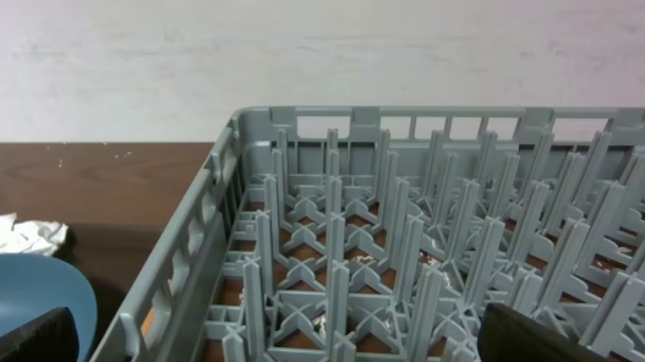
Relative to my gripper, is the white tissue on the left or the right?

left

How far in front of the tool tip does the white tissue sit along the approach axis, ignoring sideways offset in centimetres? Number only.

25.6

